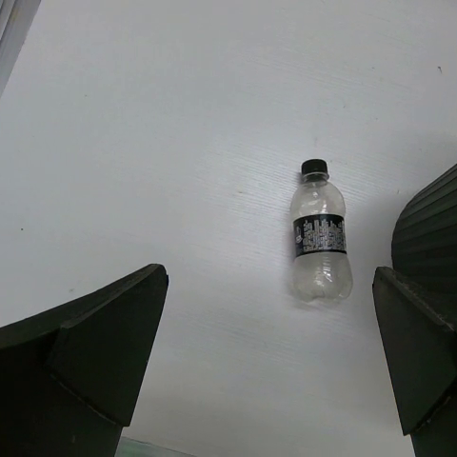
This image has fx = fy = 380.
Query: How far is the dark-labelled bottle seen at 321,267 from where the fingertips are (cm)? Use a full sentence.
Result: Distance from the claw tips to the dark-labelled bottle seen at 321,267 is estimated at 23.3 centimetres.
